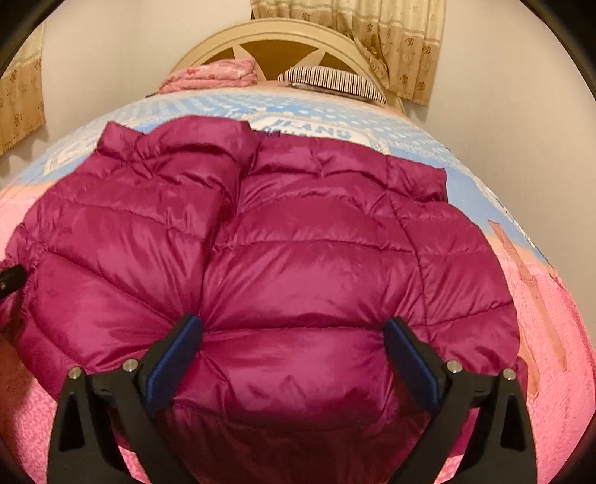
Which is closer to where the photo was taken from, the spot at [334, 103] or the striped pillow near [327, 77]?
The spot at [334, 103].

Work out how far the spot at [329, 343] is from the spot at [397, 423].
0.054 m.

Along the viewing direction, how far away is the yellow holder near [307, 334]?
Not in this picture.

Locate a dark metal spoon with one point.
Not in this picture.

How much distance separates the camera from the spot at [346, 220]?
0.140 m.

